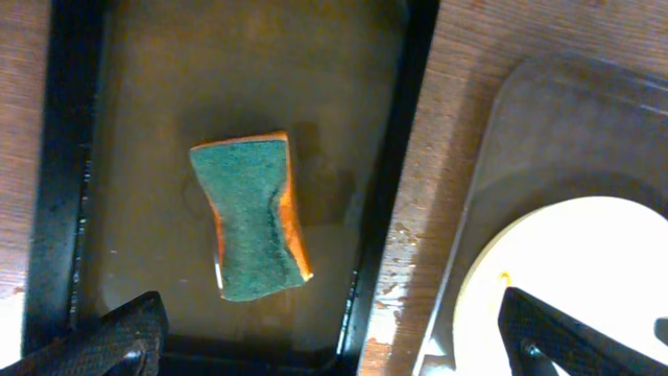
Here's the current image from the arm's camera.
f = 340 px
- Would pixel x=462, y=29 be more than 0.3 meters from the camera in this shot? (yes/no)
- no
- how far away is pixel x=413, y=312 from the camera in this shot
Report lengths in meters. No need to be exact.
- 0.25 meters
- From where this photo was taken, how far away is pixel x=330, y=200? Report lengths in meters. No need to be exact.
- 0.23 meters
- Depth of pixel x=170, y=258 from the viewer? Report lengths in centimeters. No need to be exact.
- 22 centimeters
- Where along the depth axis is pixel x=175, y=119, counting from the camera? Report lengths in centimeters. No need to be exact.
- 21 centimeters
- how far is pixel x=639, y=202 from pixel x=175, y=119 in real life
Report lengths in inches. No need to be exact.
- 13 inches
